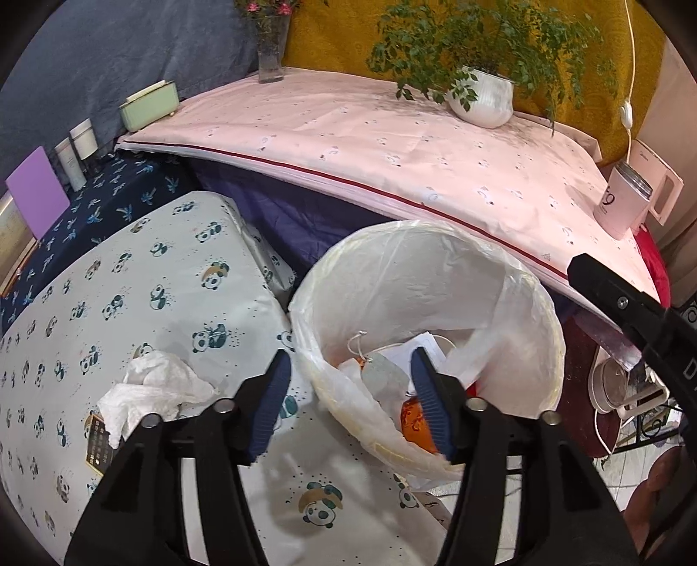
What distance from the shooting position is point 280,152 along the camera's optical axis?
0.334 metres

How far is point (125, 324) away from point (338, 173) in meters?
0.304

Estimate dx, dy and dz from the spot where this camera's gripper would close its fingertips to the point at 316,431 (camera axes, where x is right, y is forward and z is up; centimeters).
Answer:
(-2.3, 3.7, -7.0)

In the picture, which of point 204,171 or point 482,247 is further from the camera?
point 204,171

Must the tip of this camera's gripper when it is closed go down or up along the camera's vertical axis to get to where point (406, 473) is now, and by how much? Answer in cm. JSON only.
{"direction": "down", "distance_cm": 9.2}

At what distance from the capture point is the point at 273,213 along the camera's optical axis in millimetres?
659

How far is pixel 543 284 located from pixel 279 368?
0.984ft

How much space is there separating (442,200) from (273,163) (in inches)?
9.10

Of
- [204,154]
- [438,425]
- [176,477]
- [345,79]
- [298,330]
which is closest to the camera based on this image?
[176,477]

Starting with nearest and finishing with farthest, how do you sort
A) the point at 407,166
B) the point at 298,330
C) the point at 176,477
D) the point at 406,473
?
the point at 176,477, the point at 406,473, the point at 298,330, the point at 407,166

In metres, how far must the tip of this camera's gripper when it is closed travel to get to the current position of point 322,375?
0.061

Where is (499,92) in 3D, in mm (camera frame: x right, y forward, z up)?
(323, 403, 412)

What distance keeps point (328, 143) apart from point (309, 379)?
0.298 meters

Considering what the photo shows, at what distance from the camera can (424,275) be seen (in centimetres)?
33.6

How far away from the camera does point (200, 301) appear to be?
0.764 feet

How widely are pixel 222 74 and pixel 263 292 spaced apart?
1081 millimetres

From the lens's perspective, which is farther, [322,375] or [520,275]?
[520,275]

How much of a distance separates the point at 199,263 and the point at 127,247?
14.8 centimetres

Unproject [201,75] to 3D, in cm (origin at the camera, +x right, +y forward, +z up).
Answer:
(-57.0, 68.3, 79.9)

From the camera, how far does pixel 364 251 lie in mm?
280

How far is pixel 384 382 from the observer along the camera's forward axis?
11.95 inches

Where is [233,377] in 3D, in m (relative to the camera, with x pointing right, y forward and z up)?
(-0.092, 0.190, -0.075)

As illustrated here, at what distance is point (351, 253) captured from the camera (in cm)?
26.5

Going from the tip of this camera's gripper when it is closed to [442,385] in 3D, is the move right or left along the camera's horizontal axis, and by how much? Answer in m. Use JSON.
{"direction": "right", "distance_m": 0.034}

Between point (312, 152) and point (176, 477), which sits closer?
point (176, 477)

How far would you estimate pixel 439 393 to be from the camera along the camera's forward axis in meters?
0.084

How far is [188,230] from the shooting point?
0.296 m
